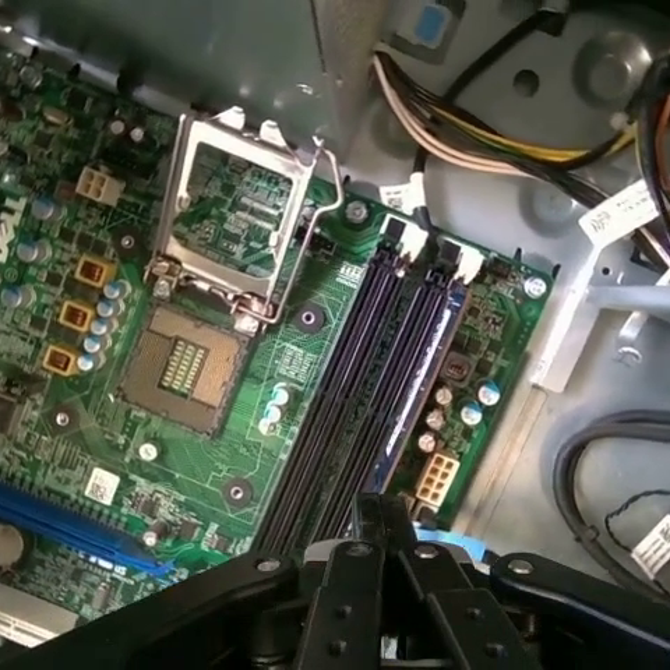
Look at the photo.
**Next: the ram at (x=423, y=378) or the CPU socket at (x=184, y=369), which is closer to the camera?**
the ram

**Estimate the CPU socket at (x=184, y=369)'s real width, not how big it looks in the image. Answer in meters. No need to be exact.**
0.04 m

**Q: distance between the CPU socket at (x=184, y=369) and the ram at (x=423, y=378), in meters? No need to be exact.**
0.09 m

